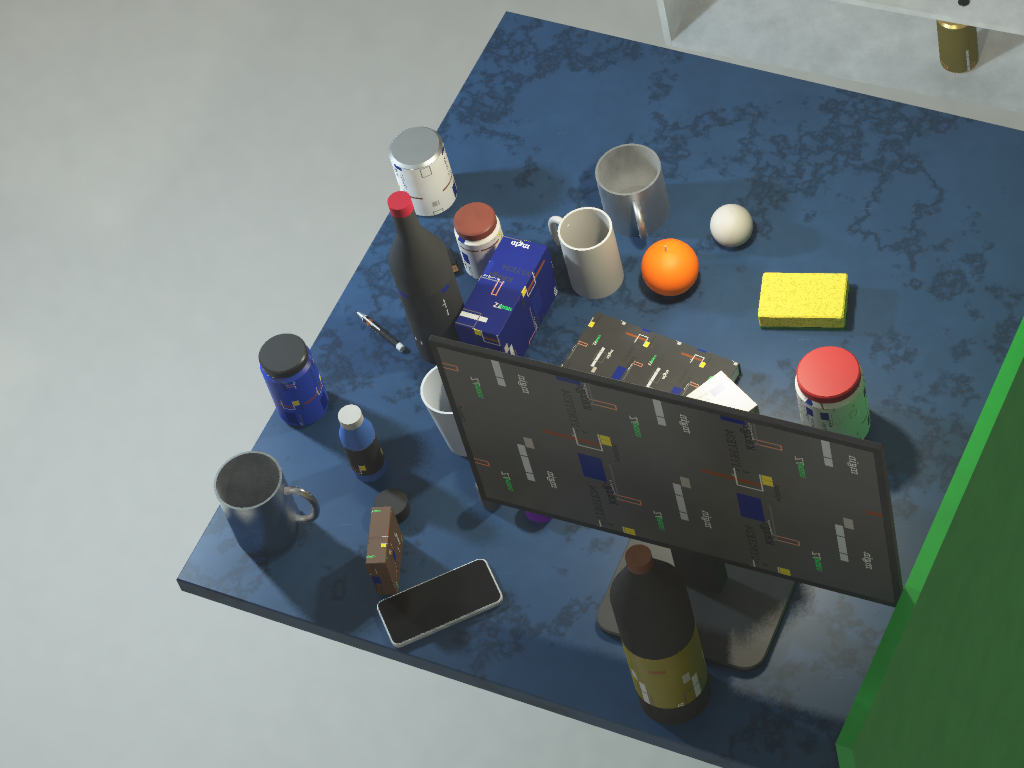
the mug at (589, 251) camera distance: 3.89 m.
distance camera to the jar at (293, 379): 3.86 m.
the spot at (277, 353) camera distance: 3.86 m.
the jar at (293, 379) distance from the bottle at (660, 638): 0.69 m.
